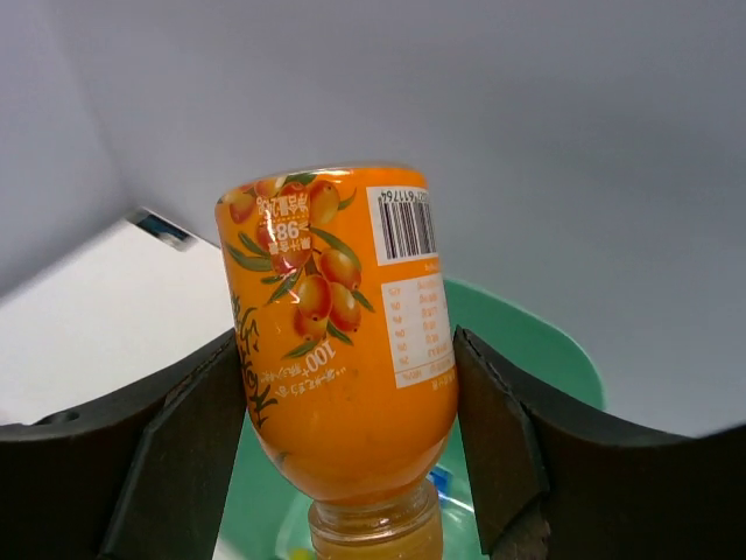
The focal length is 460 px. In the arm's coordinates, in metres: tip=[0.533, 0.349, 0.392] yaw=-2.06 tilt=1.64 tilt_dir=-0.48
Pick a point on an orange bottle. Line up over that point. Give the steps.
Orange bottle: at (344, 327)
Going straight down, the gripper lands at: (354, 337)
Gap right in the image ≈ -0.002 m
Gap up in the image ≈ -0.024 m (as if seen from straight overhead; perspective puts the point's pixel above the landing spot)
Image right, in the arm's axes = (cos(yaw), sin(yaw)) = (cos(-2.06), sin(-2.06)) = (-0.470, -0.883)
Image up, in the arm's axes = (-sin(yaw), cos(yaw)) = (0.883, -0.470)
Move = gap right × image right + gap up × image up = -0.002 × (-0.470, -0.883) + (-0.024) × (0.883, -0.470) = (-0.020, 0.013) m
New position = tip + move = (0.533, 0.349) + (-0.020, 0.013) = (0.513, 0.362) m
Length of the move = √((-0.020)² + 0.013²) = 0.024 m
Lined up before moving (within 0.02 m)? 0.024 ≥ 0.02, so no
